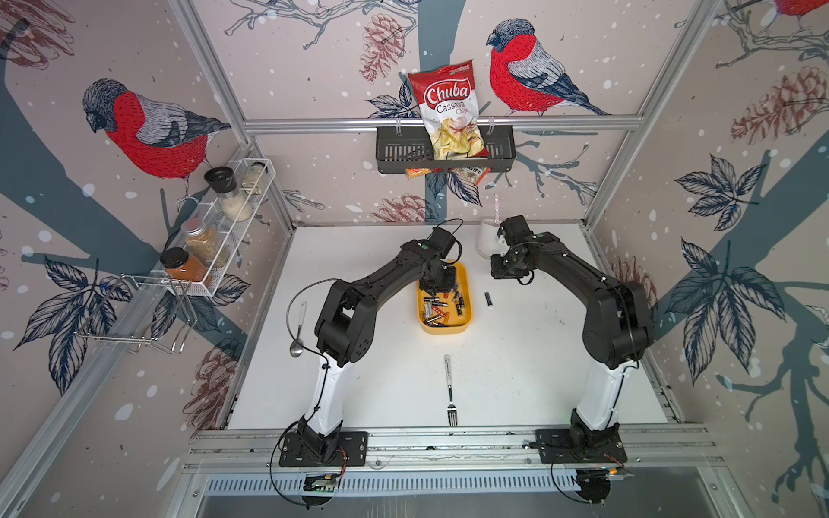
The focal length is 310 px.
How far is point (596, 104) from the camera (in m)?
0.946
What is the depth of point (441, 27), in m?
0.796
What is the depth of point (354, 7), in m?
0.762
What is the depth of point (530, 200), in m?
1.234
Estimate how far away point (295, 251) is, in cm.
117.3
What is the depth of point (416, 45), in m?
0.823
